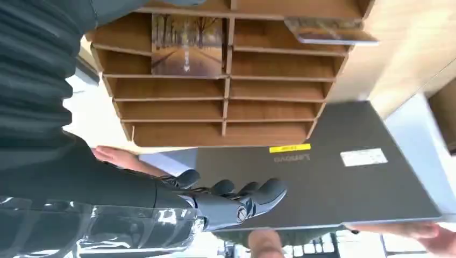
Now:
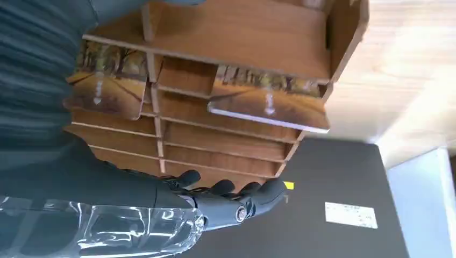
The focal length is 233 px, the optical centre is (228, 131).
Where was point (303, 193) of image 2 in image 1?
[321, 149]
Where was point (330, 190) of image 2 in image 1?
[342, 142]
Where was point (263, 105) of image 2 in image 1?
[332, 35]
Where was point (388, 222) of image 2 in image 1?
[395, 156]
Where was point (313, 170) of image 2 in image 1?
[322, 130]
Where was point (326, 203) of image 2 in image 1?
[342, 153]
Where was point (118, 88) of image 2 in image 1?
[202, 55]
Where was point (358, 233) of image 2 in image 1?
[374, 169]
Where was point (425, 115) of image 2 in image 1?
[404, 63]
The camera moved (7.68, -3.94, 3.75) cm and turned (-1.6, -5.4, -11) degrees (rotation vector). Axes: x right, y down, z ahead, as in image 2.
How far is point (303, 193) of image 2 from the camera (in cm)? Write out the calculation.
Same point in image 1: (321, 149)
Lens distortion: small
With the camera's turn undone = (321, 149) rotated by (1.6, 5.4, 11) degrees = (342, 163)
Shift in x = 342 − 303 = 39 px
Pixels from centre = 342 − 228 = 114 px
Depth = (focal length × move right − pixels from centre × move ahead) / shift = (233 × 7.68 − 114 × 3.75) / 39 = (1789.44 − 427.5) / 39 = 1361.94 / 39 = 34.9 cm
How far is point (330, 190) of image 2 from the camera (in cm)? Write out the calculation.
Same point in image 1: (342, 142)
Lens distortion: small
With the camera's turn undone = (342, 142) rotated by (1.6, 5.4, 11) degrees = (366, 161)
Shift in x = 366 − 330 = 36 px
Pixels from centre = 366 − 228 = 138 px
Depth = (focal length × move right − pixels from centre × move ahead) / shift = (233 × 7.68 − 138 × 3.75) / 36 = (1789.44 − 517.5) / 36 = 1271.94 / 36 = 35.3 cm
